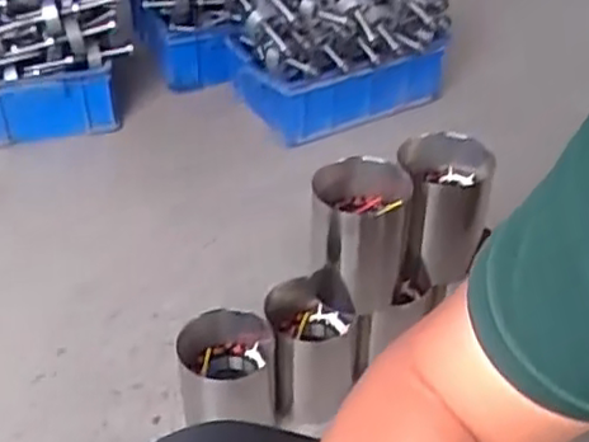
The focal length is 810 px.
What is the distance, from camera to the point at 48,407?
1099 millimetres

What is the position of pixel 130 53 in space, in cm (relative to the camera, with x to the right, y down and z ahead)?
(-32.3, -32.8, 158.6)

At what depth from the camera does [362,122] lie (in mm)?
1646

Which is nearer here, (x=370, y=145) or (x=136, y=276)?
(x=136, y=276)

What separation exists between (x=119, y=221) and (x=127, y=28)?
45.9 centimetres

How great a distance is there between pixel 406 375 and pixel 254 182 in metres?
1.16

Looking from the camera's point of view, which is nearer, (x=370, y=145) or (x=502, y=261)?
(x=502, y=261)

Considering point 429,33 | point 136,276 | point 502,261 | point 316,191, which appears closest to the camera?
point 502,261

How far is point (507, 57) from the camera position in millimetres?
1673

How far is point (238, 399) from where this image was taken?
0.98m

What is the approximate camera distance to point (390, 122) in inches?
66.14

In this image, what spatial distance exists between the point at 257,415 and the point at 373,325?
0.611ft

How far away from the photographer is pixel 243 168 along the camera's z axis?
5.082 feet

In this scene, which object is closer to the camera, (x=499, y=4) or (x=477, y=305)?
(x=477, y=305)

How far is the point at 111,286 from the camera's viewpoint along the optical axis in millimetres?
1424

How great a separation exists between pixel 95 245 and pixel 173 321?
0.27 metres

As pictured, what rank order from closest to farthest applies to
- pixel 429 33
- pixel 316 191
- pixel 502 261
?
pixel 502 261 < pixel 316 191 < pixel 429 33

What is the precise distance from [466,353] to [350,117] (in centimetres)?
125.4

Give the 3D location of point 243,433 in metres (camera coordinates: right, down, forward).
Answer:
(-0.031, 0.129, 0.491)

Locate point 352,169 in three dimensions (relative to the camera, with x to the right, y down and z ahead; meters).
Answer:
(0.072, -0.064, 1.014)

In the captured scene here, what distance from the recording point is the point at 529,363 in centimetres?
34.4

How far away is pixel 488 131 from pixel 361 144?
0.28 meters

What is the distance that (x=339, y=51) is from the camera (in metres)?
1.53
